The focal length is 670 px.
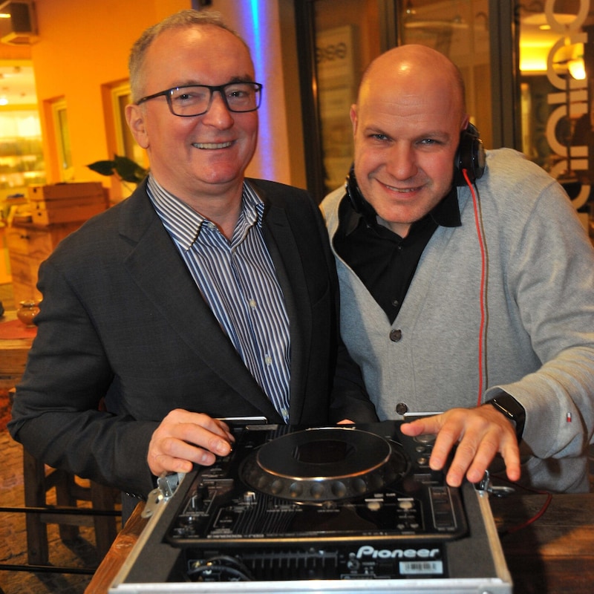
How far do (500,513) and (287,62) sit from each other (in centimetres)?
489

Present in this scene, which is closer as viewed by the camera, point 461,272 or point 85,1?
point 461,272

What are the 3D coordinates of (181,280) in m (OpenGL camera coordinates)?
(-0.23, 0.03, -1.33)

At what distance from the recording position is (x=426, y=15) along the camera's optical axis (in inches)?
187

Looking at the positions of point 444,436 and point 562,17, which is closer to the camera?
point 444,436

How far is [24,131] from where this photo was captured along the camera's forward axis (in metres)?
9.71

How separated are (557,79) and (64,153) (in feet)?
22.3

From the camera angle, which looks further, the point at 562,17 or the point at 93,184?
the point at 93,184

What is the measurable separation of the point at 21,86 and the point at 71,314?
390 inches

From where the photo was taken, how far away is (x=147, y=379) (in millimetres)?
1329

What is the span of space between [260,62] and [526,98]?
2.17m

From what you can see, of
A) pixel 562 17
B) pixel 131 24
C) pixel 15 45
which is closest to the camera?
pixel 562 17

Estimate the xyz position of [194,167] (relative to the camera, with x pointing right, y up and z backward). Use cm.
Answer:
(-21, 27, -141)

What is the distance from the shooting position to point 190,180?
1.43 m

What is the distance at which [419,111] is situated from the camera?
1.45 m

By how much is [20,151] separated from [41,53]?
1772mm

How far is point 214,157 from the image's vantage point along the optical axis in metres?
1.40

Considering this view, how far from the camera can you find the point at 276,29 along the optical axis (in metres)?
5.30

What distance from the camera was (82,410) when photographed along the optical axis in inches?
52.6

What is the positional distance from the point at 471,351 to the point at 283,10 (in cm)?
450

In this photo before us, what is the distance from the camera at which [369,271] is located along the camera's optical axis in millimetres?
1630

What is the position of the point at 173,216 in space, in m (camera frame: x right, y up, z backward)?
(-0.26, 0.17, -1.43)

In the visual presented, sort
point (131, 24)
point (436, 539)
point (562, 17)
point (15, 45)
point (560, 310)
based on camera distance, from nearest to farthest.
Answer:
point (436, 539)
point (560, 310)
point (562, 17)
point (131, 24)
point (15, 45)
